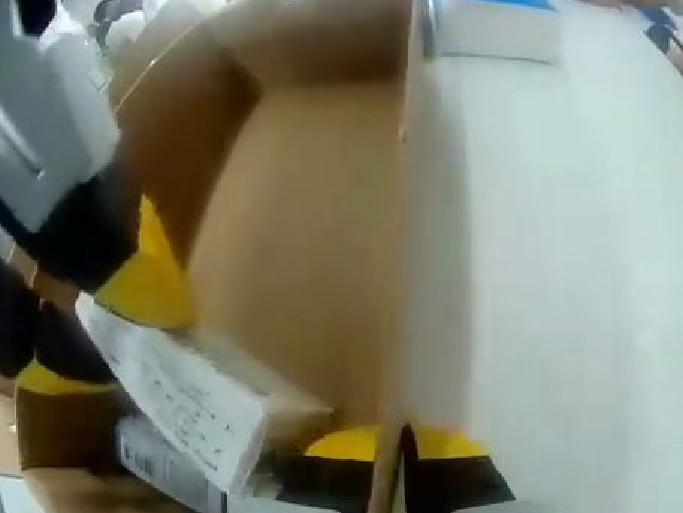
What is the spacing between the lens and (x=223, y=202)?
7.71 inches

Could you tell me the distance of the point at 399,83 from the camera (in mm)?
202

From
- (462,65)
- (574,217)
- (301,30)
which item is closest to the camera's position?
(574,217)

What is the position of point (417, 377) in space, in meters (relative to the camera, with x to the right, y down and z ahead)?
(0.032, 0.052, 0.126)

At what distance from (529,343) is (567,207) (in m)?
0.080

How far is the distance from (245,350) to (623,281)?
19.9 cm

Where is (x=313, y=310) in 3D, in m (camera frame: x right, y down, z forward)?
(-0.014, 0.025, 0.150)

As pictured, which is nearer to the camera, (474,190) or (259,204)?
(474,190)

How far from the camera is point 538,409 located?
0.105 m

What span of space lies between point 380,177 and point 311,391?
117 mm

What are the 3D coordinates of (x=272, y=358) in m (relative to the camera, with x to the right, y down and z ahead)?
(-0.034, 0.048, 0.146)

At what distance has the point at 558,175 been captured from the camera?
14.8 centimetres

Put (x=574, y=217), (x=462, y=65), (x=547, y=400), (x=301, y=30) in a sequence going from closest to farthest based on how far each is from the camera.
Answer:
(x=547, y=400) < (x=574, y=217) < (x=301, y=30) < (x=462, y=65)

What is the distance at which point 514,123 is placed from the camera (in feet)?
0.561

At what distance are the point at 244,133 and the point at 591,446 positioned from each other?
28.9cm

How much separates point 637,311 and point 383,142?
0.566 feet

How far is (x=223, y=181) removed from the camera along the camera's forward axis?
0.204 metres

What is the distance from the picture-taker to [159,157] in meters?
0.166

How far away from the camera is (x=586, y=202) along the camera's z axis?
13.6 cm

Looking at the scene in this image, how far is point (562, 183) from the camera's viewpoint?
0.145 m

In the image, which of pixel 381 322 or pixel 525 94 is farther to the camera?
pixel 525 94

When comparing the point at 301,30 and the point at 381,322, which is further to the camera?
the point at 301,30

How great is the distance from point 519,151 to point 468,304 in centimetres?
10.2
